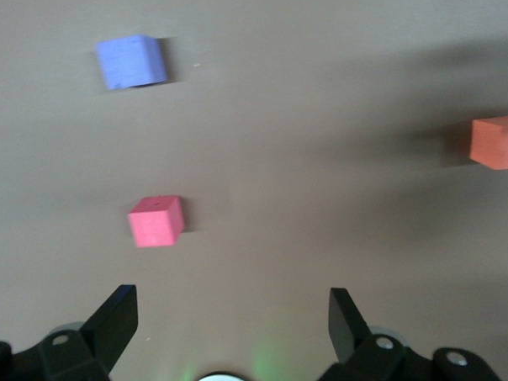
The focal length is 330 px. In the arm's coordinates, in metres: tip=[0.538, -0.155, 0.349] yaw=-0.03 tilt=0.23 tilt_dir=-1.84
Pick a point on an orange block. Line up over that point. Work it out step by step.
Orange block: pixel (495, 149)
Spot straight below the gripper: (259, 151)
Offset right in the image ≈ 0.319 m
Offset up in the image ≈ 0.014 m
Image right, in the arm's axes = (cos(yaw), sin(yaw)) = (cos(-0.03), sin(-0.03)) = (1.000, -0.030)
Image up, in the arm's axes = (-sin(yaw), cos(yaw)) = (0.030, 1.000)
Move = offset right * image right + offset up * image up = 0.319 * (1.000, -0.030) + 0.014 * (0.030, 1.000) = (0.319, 0.004) m
Goal = tip + move = (0.538, -0.155) + (0.319, 0.004) = (0.857, -0.151) m
Distance to move = sqrt(0.319^2 + 0.004^2) = 0.319 m
Already lined up (within 0.02 m)? 0.319 >= 0.02, so no
